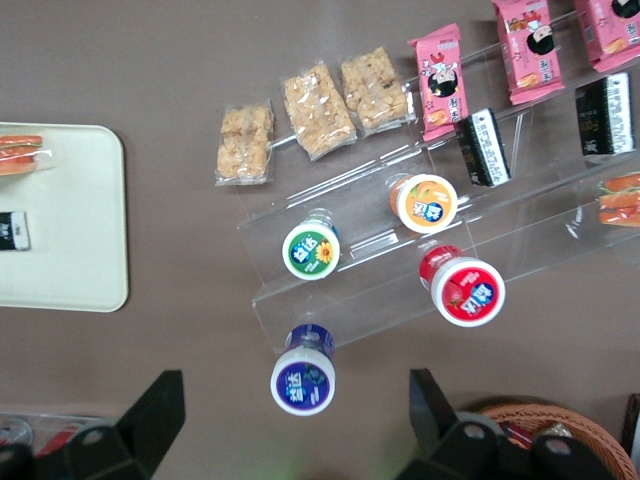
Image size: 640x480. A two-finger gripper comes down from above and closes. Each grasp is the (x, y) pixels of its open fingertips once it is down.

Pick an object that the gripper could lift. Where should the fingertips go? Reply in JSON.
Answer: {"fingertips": [[214, 143], [280, 143]]}

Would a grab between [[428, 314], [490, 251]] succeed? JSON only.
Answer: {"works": true}

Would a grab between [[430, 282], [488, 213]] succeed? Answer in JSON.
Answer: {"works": false, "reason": "finger_hits_object"}

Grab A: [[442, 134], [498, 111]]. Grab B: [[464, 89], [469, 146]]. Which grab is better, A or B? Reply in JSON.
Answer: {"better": "A", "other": "finger_hits_object"}

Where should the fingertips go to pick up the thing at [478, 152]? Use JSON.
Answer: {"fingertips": [[453, 158], [502, 137]]}

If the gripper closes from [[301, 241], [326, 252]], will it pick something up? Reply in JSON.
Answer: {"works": false, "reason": "too_narrow"}

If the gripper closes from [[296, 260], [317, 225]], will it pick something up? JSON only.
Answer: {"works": false, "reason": "too_narrow"}

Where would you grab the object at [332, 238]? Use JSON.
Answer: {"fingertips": [[281, 230], [346, 263]]}

